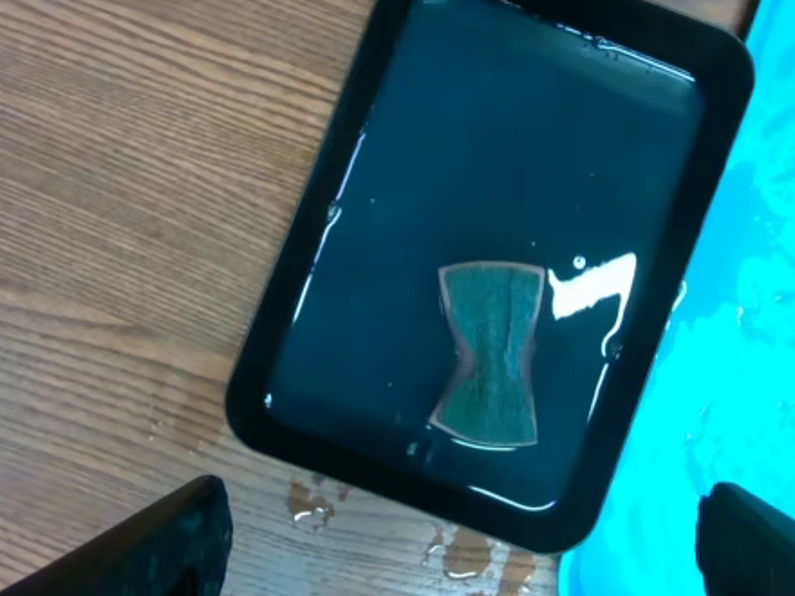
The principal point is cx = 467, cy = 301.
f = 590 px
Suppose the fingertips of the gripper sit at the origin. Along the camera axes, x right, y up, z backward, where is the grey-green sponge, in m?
(0.014, 0.008, -0.199)
